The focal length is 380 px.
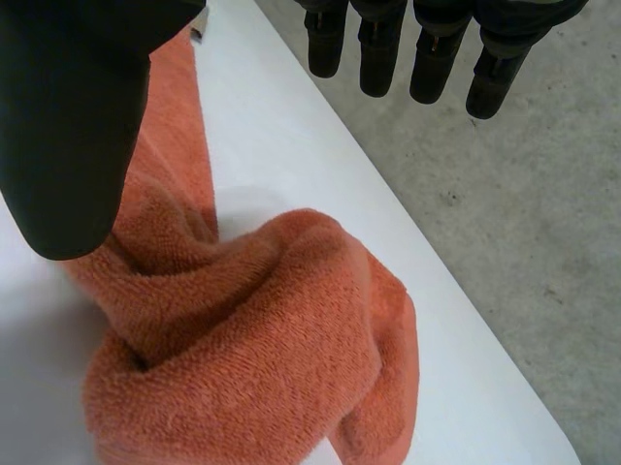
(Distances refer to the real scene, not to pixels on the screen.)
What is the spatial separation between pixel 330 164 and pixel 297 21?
0.342 metres

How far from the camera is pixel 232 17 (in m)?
0.622

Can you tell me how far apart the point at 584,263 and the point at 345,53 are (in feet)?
1.657

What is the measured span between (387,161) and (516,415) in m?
0.425

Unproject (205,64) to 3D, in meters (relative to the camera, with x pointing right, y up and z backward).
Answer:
(-0.126, 0.205, -0.472)

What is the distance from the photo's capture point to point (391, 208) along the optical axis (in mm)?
608

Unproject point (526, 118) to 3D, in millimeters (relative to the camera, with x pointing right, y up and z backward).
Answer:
(319, 161, -551)

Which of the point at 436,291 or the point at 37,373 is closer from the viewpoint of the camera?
the point at 37,373

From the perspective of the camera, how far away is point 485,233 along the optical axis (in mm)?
605

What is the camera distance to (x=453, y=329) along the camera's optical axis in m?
0.527

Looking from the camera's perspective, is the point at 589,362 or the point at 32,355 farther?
the point at 589,362

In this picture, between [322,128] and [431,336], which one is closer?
[431,336]

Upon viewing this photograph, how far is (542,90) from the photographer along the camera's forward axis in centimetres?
53.5

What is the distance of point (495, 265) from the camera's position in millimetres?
605

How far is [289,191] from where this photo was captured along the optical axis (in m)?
0.436

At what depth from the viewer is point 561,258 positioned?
1.824 ft

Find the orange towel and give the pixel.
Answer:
(261, 338)

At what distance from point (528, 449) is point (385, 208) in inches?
14.31
